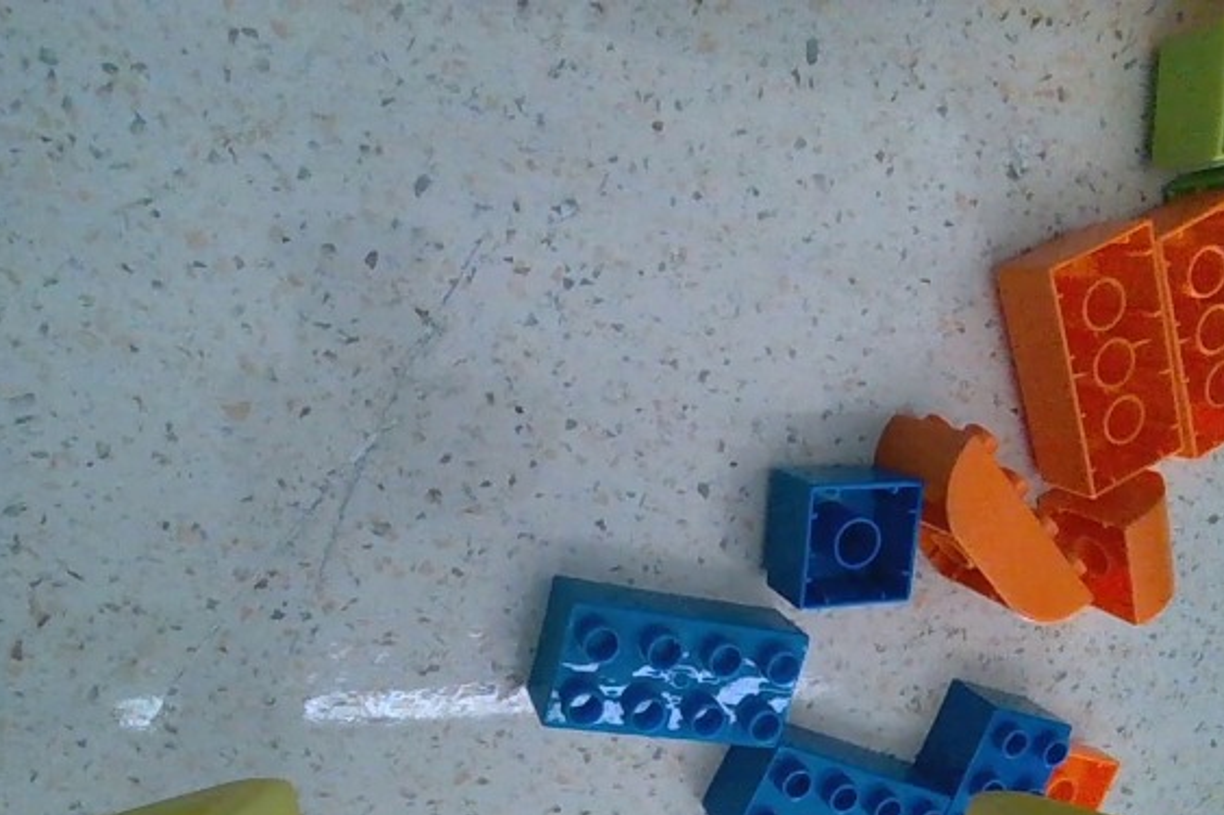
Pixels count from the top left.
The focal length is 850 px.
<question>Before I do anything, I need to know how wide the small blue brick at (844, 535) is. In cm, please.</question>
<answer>about 3.7 cm</answer>
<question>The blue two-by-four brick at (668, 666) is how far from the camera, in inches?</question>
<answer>about 7.9 in</answer>
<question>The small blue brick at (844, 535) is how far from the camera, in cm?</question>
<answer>about 21.2 cm</answer>
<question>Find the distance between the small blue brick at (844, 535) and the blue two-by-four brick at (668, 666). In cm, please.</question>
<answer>about 5.5 cm</answer>
